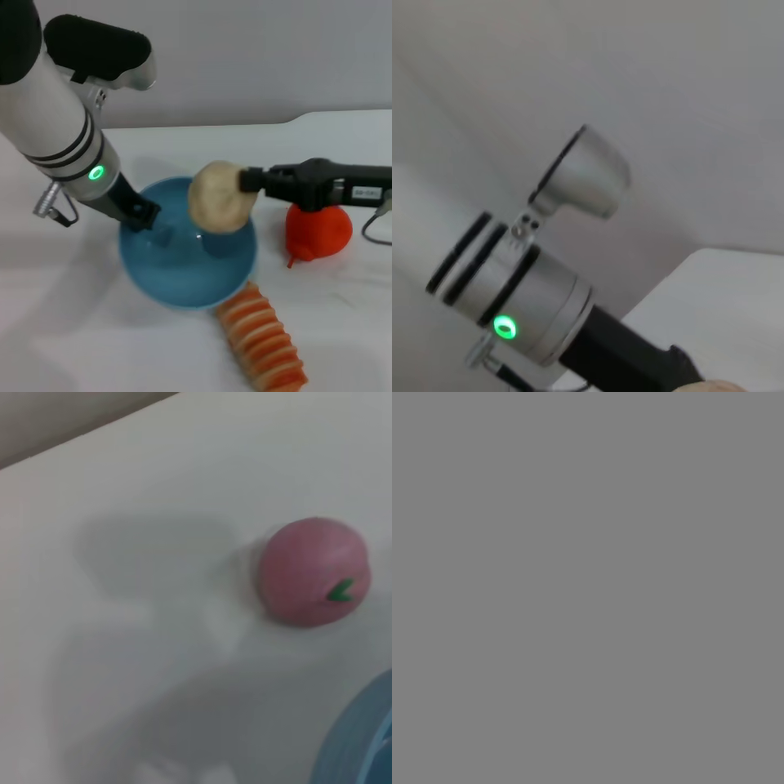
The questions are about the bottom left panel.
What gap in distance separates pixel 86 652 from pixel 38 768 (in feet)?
0.228

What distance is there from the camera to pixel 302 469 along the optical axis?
0.349 m

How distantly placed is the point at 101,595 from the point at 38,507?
7.5 centimetres

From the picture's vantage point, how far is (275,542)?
292 millimetres

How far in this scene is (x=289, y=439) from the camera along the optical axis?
14.02 inches

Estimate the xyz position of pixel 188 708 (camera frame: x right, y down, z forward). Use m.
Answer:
(-0.005, 0.071, 0.293)

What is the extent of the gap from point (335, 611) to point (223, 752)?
103 mm

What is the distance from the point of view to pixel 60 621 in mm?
305

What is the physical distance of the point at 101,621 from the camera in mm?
307

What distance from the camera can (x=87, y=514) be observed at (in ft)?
1.081

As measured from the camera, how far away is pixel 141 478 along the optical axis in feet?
1.118

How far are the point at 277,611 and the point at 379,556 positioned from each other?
86mm

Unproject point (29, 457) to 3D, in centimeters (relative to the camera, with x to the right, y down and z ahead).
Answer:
(-12.7, -10.0, 37.7)

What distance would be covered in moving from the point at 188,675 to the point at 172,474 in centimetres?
13.9

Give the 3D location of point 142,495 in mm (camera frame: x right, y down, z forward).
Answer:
(-36, -62, 336)

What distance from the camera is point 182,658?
0.302m

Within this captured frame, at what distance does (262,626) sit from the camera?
1.020 feet

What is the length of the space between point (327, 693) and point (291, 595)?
0.217 feet
